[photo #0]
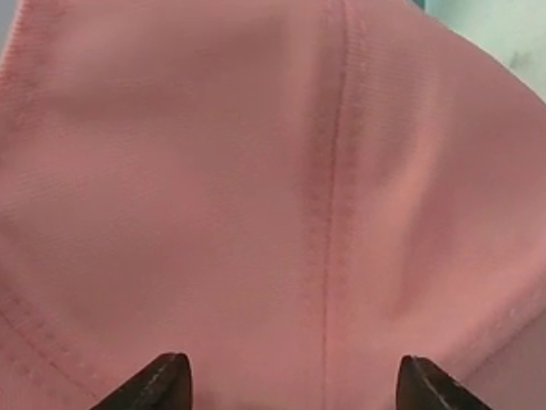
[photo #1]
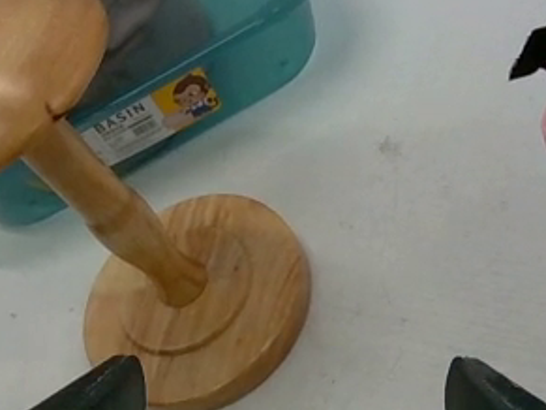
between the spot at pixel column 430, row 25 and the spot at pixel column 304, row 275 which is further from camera The spot at pixel column 430, row 25
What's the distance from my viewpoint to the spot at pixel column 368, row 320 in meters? About 0.434 m
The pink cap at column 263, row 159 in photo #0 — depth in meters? About 0.156 m
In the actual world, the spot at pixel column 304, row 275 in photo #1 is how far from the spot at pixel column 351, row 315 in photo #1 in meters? About 0.038 m
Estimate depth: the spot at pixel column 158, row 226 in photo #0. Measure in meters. About 0.153 m
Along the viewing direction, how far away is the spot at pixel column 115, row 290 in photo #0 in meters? About 0.151 m
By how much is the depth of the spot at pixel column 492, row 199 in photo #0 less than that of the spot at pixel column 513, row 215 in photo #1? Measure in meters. 0.279 m
